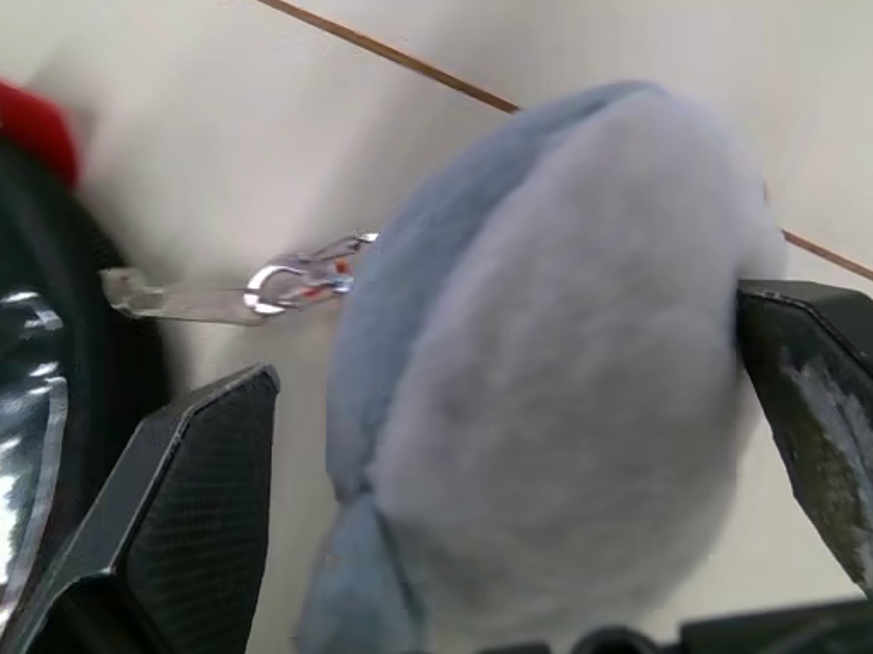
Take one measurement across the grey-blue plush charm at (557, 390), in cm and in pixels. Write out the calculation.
Actual span ≈ 5.6 cm
Opposite edges: (338, 344), (740, 430)
Apparent span = √((740 - 338)² + (430 - 344)²) = 411 px
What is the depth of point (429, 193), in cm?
8.7
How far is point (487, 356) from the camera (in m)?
0.078
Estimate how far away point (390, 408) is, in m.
0.079
